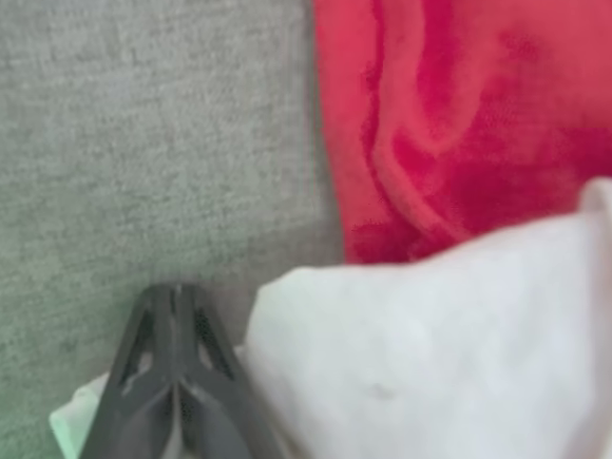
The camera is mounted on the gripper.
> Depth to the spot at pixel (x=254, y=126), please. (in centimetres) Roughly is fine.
Maybe 9 centimetres.
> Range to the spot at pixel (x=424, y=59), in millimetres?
That's 107 millimetres.
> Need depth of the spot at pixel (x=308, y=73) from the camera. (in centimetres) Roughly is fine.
10 centimetres from the camera.
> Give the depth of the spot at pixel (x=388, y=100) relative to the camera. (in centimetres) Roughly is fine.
The depth is 10 centimetres.
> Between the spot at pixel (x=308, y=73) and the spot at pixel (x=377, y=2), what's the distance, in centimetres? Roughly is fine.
Somewhere around 2 centimetres.
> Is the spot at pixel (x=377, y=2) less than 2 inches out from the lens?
No.
